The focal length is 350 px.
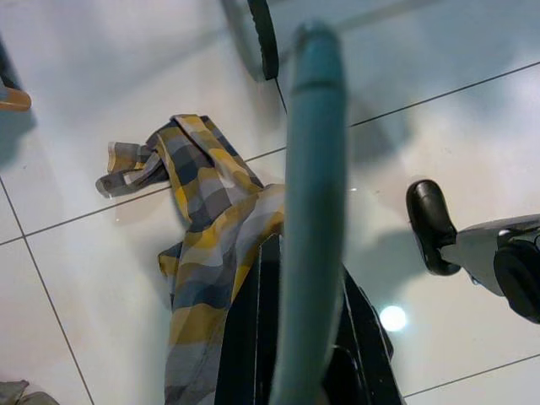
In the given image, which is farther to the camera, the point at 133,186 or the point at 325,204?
the point at 133,186

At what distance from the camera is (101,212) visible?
663 millimetres

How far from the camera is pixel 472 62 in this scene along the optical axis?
0.645 meters

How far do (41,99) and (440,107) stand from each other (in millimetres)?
760

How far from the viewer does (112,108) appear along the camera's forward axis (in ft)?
2.124

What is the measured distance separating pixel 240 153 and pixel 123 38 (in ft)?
1.002

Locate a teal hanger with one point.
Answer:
(311, 210)

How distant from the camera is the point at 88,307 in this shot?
0.678 metres

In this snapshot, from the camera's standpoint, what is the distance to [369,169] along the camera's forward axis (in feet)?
2.153

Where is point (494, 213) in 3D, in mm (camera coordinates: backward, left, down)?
(-664, -449, 28)

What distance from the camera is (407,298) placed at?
677mm

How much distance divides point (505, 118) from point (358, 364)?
76.1 centimetres

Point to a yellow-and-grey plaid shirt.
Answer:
(199, 245)

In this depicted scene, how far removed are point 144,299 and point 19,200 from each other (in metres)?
0.307

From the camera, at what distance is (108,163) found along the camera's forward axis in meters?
0.653

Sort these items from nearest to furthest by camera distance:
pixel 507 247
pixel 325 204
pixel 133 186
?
pixel 325 204, pixel 507 247, pixel 133 186

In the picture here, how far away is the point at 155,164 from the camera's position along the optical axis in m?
0.615

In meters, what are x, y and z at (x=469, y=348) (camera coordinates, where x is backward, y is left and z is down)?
(-0.688, -0.414, 0.304)

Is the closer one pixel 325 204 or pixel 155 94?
pixel 325 204
